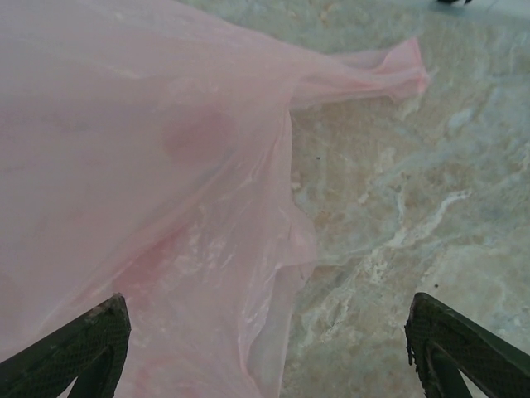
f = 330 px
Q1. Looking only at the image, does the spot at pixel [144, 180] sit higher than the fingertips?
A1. Yes.

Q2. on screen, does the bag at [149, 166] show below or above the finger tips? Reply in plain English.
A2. The bag at [149, 166] appears above the finger tips in the photo.

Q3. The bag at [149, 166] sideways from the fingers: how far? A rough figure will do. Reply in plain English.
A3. 83 millimetres to the left.

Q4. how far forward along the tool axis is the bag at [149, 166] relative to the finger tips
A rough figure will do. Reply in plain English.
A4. About 145 millimetres, forward only.

